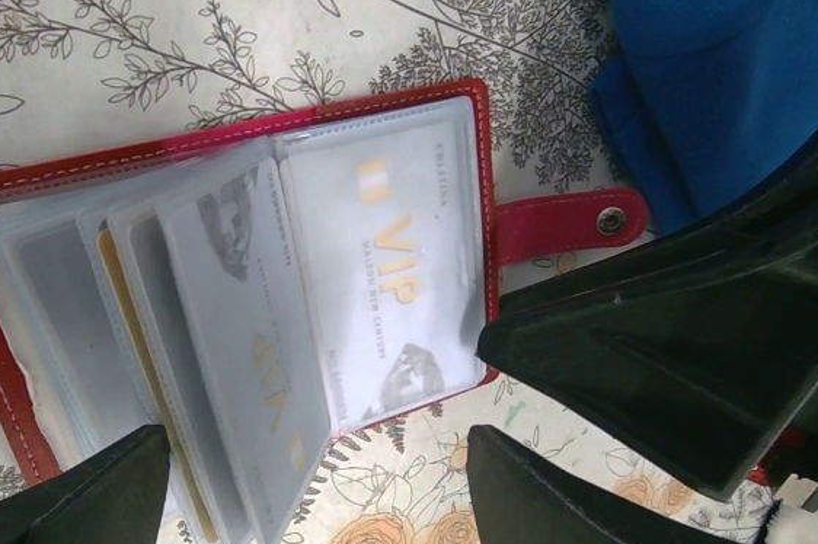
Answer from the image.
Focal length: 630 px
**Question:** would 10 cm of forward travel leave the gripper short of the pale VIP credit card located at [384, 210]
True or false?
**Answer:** False.

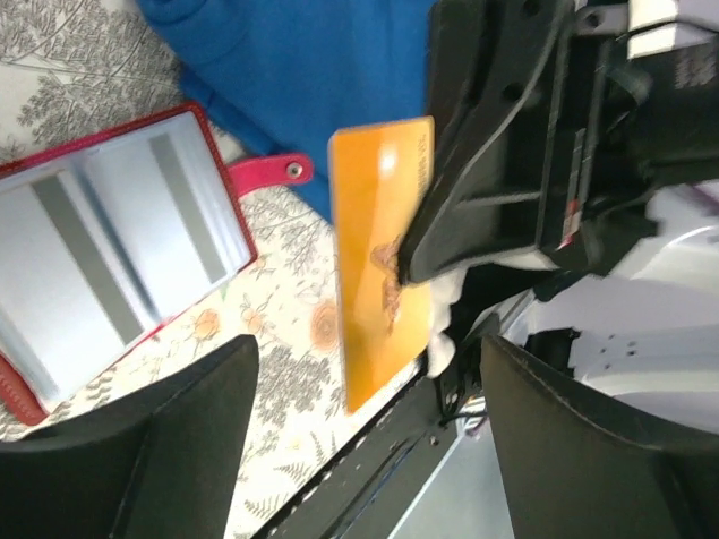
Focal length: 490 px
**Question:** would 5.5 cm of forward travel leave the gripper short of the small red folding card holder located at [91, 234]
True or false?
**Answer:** True.

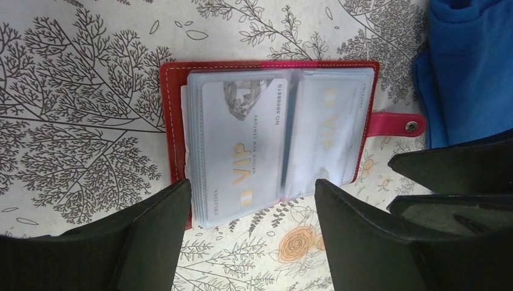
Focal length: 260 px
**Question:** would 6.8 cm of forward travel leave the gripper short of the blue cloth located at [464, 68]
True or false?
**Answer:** True.

